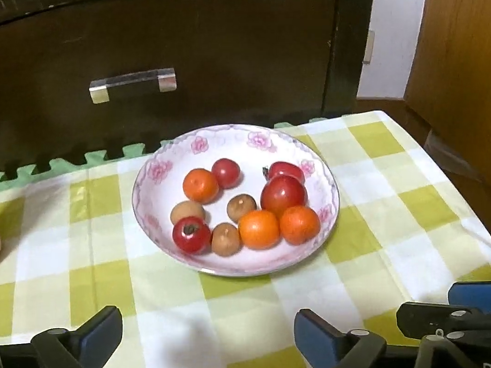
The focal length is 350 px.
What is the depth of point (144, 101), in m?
0.357
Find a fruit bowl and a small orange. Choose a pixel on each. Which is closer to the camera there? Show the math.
Fruit bowl: pixel (251, 146), depth: about 35.6 cm
Small orange: pixel (258, 225), depth: about 27.1 cm
Compare the depths: 27.1 < 35.6
Closer to the camera: small orange
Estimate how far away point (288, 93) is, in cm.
38.0
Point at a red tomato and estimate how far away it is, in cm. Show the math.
Position in the image: (192, 234)
Edge pixels: (179, 220), (204, 249)
Size in the image = sqrt((204 - 179)^2 + (249 - 220)^2) = 38 px
Real size: about 3.0 cm
Depth = focal length * real size / size in the image = 350 * 3.0 / 38 = 27.6 cm
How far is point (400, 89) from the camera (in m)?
0.836
